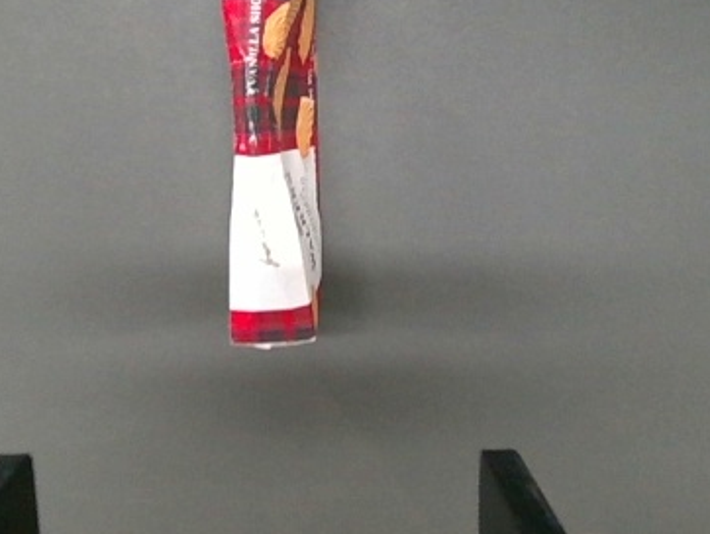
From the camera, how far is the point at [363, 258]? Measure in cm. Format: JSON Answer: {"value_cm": 47}
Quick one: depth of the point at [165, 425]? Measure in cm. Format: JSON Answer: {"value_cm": 48}
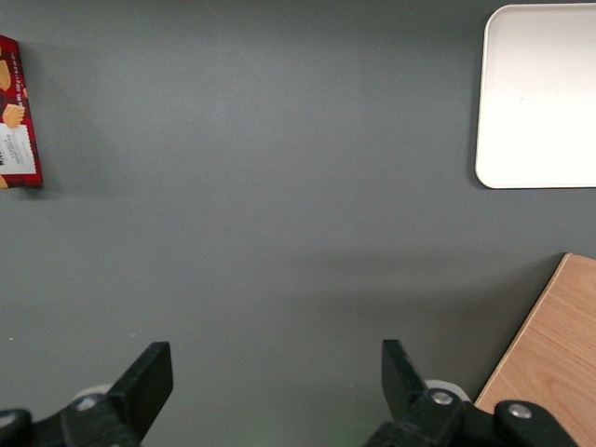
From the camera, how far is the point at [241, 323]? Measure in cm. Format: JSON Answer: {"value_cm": 61}
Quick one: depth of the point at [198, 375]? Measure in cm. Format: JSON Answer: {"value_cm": 63}
